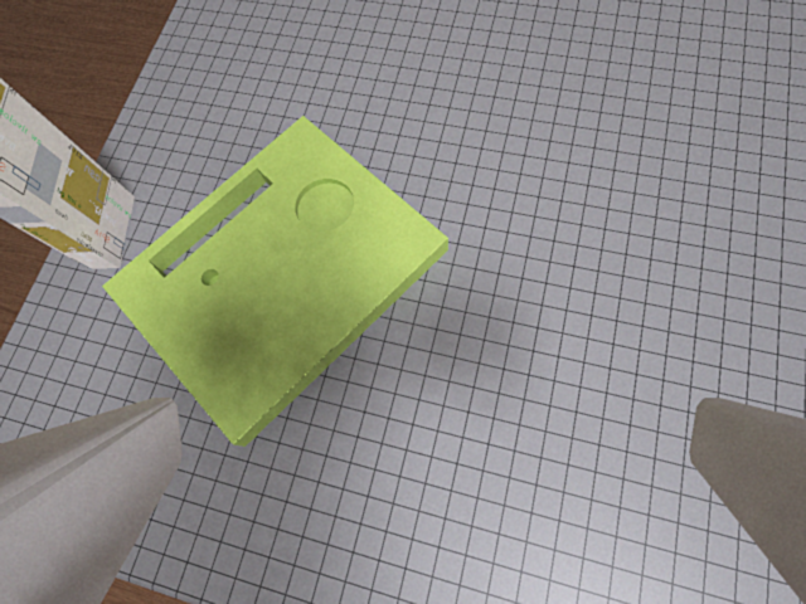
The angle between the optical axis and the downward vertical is 20 deg.
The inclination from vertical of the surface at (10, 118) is 0 deg.
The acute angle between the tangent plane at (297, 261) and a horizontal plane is 0 deg.
